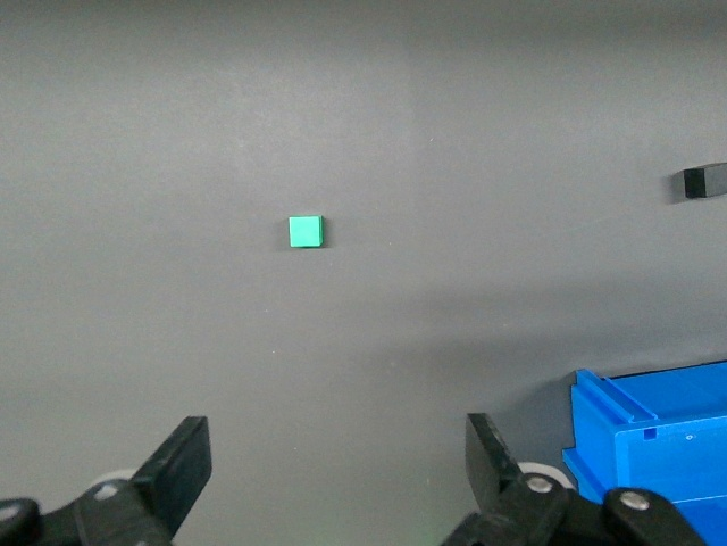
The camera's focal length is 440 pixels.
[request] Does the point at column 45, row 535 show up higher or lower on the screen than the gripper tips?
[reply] lower
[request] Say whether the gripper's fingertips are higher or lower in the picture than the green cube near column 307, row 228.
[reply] lower
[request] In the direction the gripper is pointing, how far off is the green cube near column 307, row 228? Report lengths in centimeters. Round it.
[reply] 38 centimeters
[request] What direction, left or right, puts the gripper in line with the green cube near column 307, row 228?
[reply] left
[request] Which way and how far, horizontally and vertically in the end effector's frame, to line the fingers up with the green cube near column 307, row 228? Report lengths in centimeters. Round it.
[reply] left 6 centimeters and up 9 centimeters
